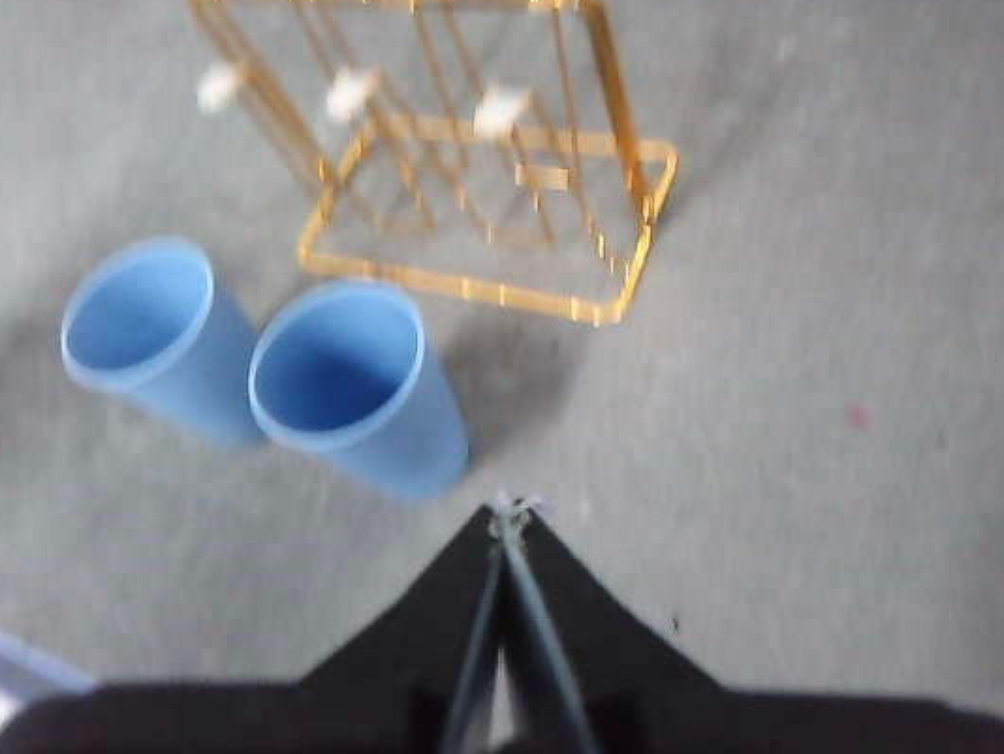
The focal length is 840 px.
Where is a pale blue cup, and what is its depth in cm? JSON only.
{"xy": [350, 390], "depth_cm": 44.5}
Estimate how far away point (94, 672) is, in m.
0.446
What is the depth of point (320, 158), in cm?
58.9
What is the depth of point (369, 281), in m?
0.533
